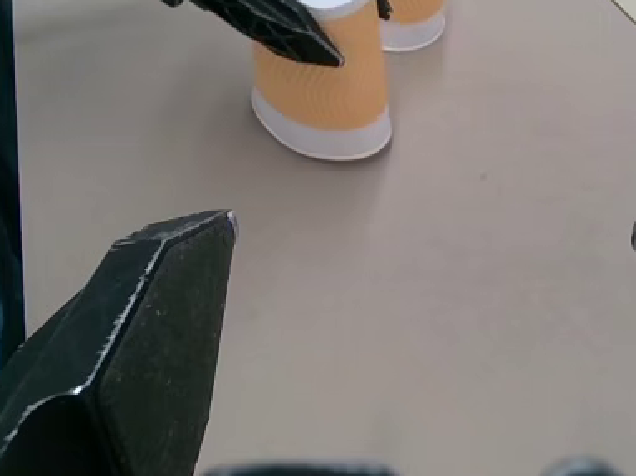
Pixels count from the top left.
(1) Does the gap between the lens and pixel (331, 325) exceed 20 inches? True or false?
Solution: False
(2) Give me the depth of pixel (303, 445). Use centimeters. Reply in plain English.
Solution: Looking through the camera, pixel (303, 445) is about 25.1 centimeters away.
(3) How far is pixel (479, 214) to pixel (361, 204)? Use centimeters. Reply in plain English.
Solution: The straight-line distance between pixel (479, 214) and pixel (361, 204) is 5.9 centimeters.
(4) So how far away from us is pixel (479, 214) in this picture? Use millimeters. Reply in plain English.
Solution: Pixel (479, 214) lies at roughly 322 millimeters from the camera.
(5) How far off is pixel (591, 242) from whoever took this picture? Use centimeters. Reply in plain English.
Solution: The z-distance from the camera to pixel (591, 242) is 31.1 centimeters.
